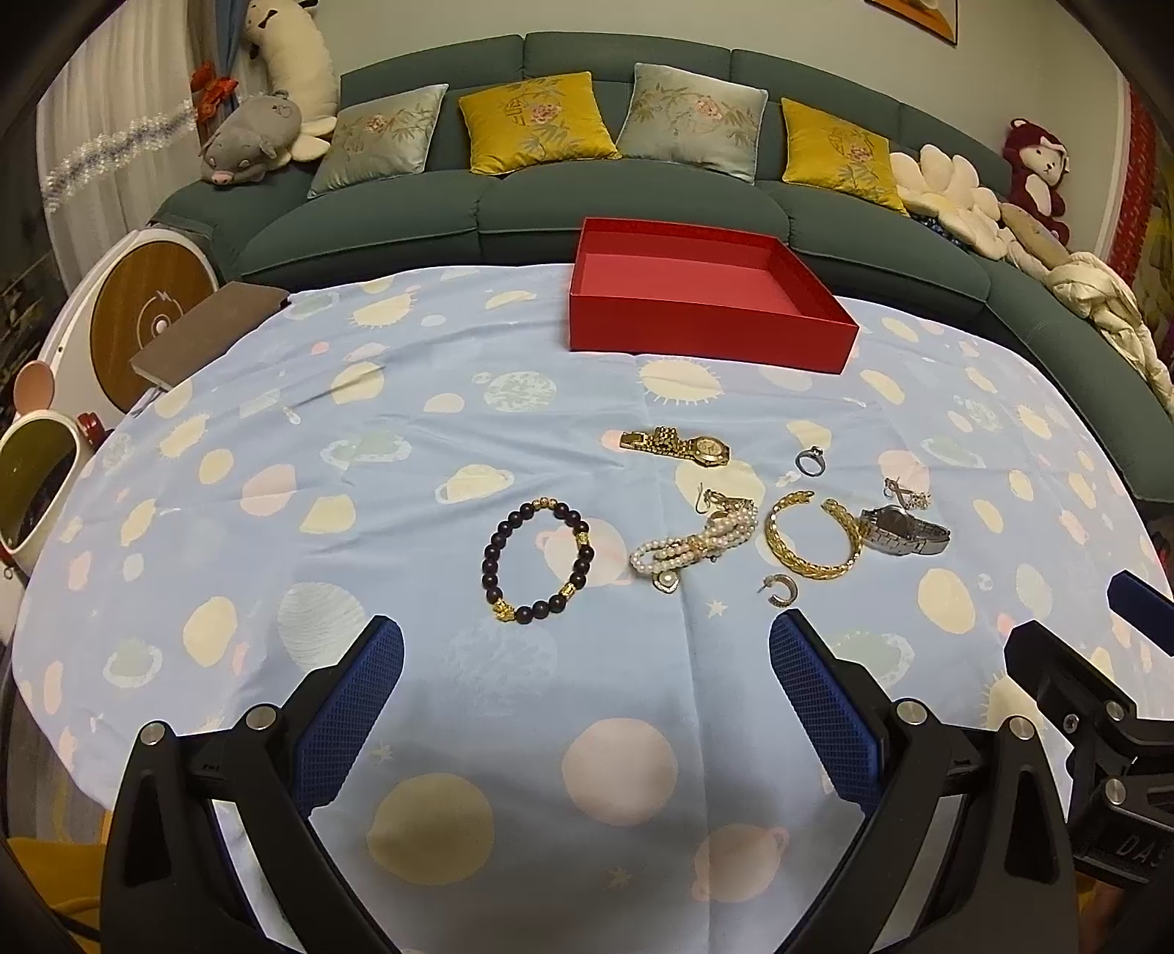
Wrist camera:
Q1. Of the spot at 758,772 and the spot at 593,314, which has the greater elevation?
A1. The spot at 593,314

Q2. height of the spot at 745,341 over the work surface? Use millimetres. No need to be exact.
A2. Approximately 19 mm

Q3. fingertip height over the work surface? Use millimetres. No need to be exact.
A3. Approximately 70 mm

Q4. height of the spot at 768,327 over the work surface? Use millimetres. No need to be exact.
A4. Approximately 35 mm

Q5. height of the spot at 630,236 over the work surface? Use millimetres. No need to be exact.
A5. Approximately 27 mm

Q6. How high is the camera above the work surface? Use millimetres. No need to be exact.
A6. Approximately 192 mm

